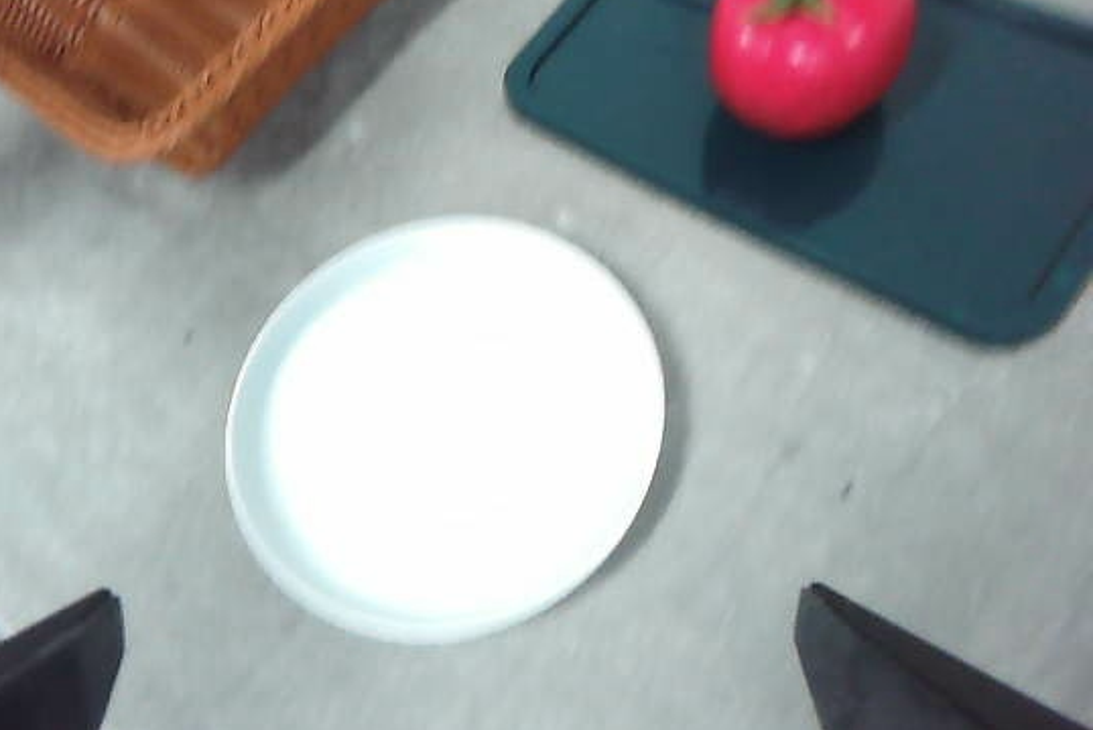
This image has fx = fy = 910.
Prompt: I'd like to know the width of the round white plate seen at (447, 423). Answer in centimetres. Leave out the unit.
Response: 18.5

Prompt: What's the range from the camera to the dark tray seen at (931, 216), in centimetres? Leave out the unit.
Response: 38.0

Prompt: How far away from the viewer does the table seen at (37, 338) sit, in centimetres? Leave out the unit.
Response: 46.5

